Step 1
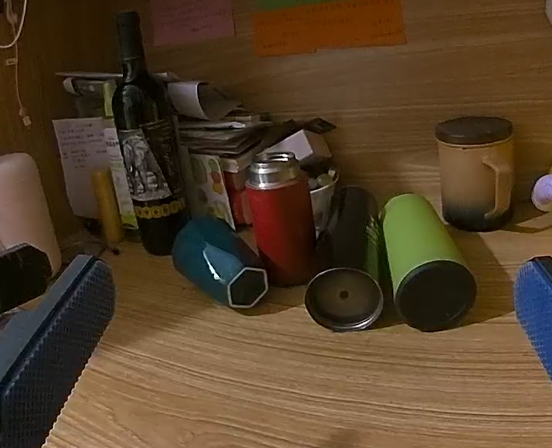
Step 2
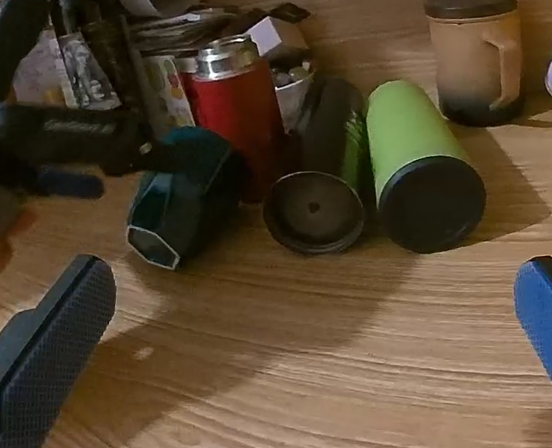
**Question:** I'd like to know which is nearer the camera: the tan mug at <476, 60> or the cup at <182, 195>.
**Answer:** the cup

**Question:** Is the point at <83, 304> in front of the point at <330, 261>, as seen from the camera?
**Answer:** yes

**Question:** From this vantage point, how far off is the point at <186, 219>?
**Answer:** 0.319 m

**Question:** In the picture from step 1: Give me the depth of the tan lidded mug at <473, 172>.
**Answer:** 0.483 m

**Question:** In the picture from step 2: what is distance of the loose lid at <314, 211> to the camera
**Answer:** 0.311 m

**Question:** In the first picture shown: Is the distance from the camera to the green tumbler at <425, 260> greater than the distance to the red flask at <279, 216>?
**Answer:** no

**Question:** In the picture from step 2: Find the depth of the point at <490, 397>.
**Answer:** 0.194 m

